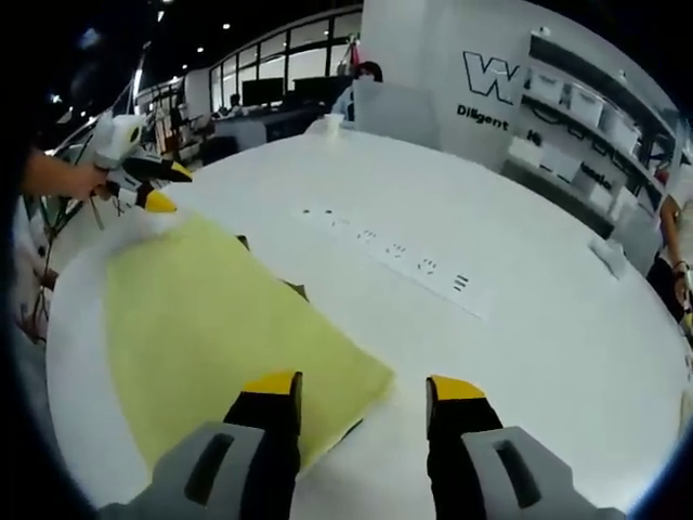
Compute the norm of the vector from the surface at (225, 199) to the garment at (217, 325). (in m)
Approx. 0.272 m.
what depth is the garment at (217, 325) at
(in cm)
Approx. 17.4 cm.
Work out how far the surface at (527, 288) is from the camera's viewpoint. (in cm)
Approx. 23.7 cm.
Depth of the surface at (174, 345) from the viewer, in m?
Approx. 0.149 m.
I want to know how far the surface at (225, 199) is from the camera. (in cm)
Approx. 34.7 cm.
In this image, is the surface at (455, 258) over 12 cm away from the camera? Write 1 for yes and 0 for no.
1
